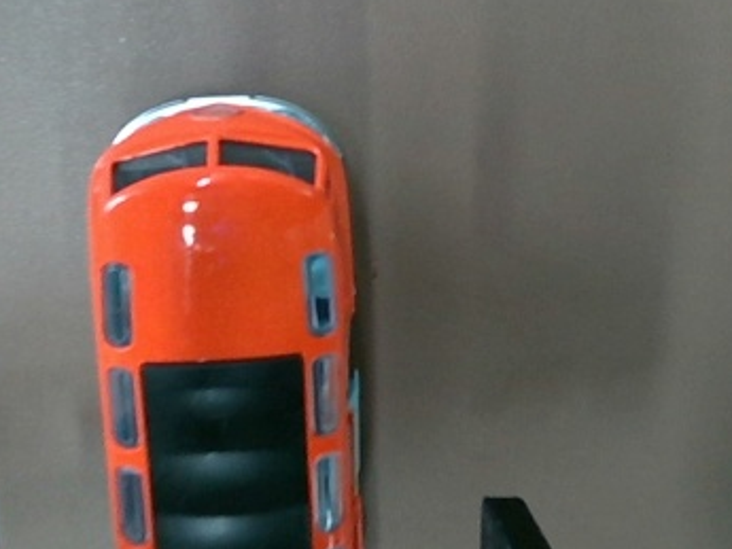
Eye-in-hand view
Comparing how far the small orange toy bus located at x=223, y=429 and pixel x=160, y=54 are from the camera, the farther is pixel x=160, y=54.
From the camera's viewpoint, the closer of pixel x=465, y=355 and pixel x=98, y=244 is pixel x=98, y=244.
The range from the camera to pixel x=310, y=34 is 17.7 centimetres.
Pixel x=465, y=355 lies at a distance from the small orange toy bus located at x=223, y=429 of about 7.4 centimetres.
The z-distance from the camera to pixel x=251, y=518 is 14.8 centimetres.
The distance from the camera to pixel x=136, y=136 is 14.6 centimetres.
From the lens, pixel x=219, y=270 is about 13.8 centimetres away.
